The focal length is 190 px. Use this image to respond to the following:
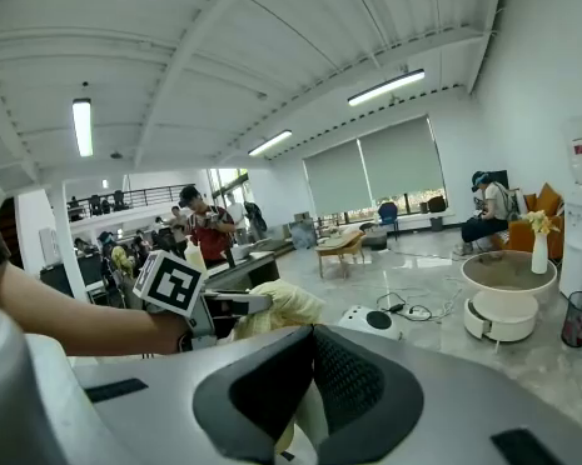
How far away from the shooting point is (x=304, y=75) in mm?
2193

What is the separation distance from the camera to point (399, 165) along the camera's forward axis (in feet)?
11.88

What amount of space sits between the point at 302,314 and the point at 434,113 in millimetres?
4581

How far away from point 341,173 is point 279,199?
6.869ft

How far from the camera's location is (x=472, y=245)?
74.38 inches

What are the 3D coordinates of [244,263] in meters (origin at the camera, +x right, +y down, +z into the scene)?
(-0.361, 0.236, 1.460)

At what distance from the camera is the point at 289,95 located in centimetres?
263.9

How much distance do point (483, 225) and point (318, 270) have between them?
7.986 ft

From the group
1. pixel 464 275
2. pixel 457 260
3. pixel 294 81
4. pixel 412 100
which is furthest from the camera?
pixel 412 100

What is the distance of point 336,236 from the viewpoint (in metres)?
2.69

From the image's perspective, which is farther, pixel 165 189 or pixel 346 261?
pixel 165 189

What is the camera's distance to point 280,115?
300.9 centimetres

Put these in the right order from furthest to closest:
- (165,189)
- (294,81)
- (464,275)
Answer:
(165,189) > (294,81) > (464,275)

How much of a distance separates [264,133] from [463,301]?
383.8cm

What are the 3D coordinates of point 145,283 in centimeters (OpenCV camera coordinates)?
(-17.1, 5.7, 19.4)

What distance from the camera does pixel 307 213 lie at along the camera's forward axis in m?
5.32

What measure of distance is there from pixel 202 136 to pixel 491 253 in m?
4.41

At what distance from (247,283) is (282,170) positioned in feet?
14.11

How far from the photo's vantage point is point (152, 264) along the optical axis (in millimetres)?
212

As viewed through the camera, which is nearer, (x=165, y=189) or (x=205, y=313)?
(x=205, y=313)

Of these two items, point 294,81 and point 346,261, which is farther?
point 346,261

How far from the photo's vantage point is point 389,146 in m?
3.65

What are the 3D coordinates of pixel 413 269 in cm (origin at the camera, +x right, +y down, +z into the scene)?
(151.5, 46.2, 203.0)
